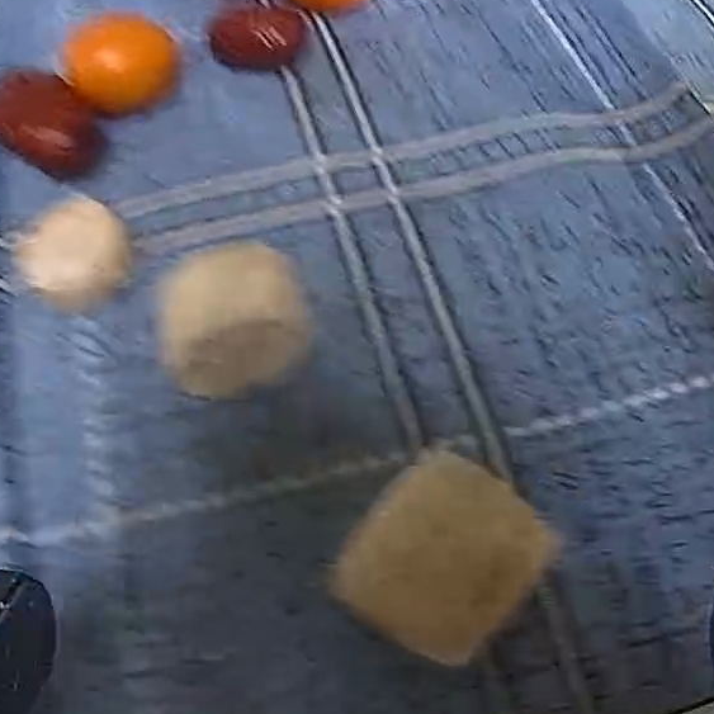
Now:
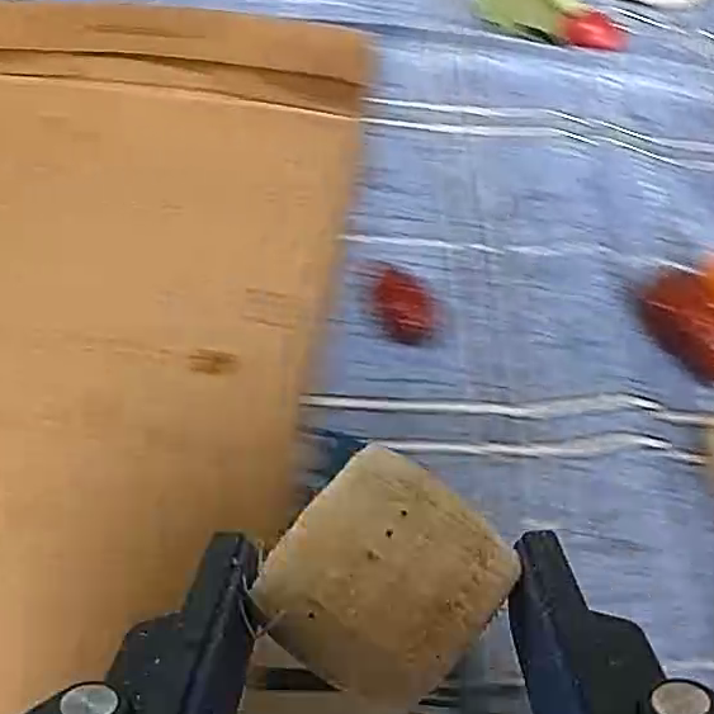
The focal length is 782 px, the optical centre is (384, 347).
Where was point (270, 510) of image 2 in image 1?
out of view
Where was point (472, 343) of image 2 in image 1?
out of view
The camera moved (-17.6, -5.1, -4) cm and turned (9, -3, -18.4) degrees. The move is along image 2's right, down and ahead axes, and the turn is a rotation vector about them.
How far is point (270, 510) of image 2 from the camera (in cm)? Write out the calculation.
In image 1: out of view, so can't triangulate
Depth ≈ 20.9 cm
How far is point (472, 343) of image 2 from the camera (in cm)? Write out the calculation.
In image 1: out of view, so can't triangulate
Depth ≈ 25.6 cm
